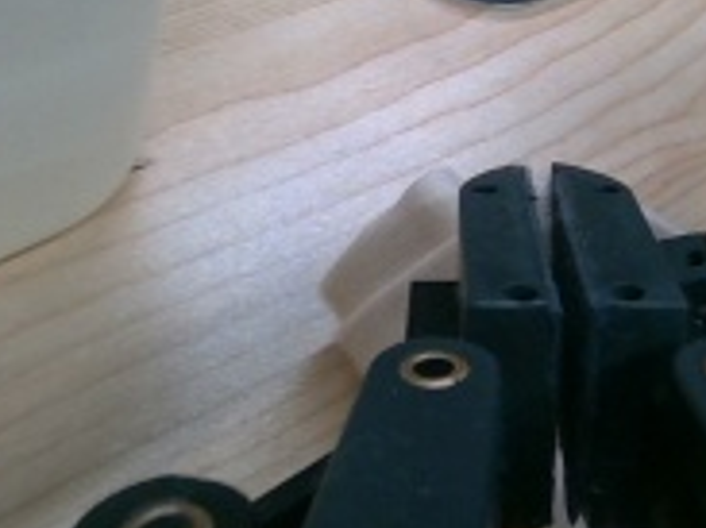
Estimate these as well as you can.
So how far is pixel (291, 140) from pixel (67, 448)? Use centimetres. Approximately 7.1cm.
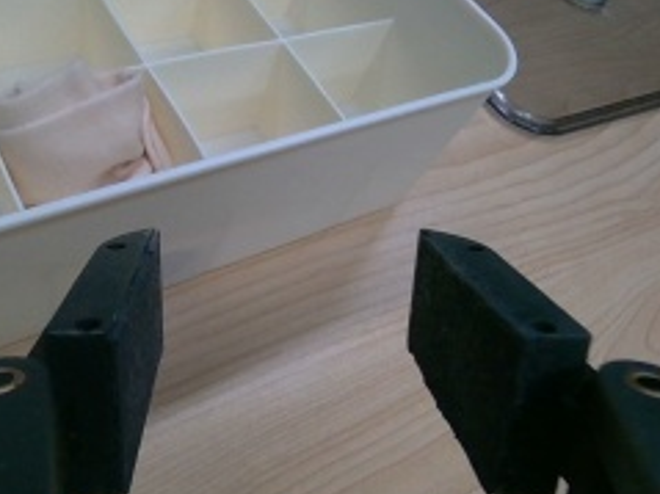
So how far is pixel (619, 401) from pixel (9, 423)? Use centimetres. Approximately 6.5cm.
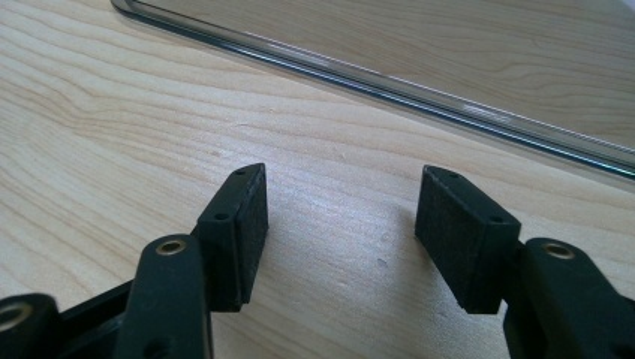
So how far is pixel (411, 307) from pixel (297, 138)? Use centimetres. Approximately 7.1cm.
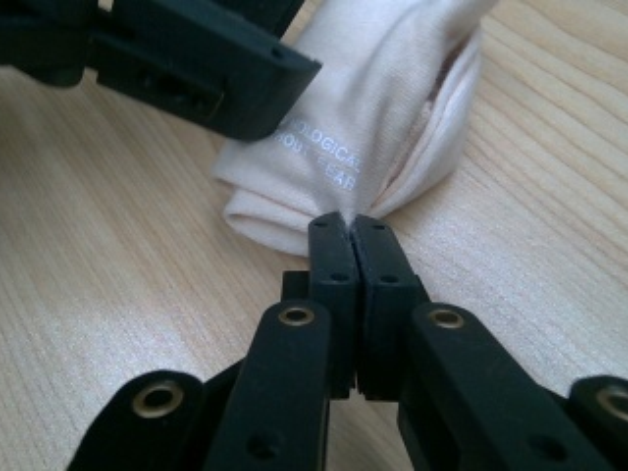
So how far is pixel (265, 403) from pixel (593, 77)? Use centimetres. Approximately 14.2cm.
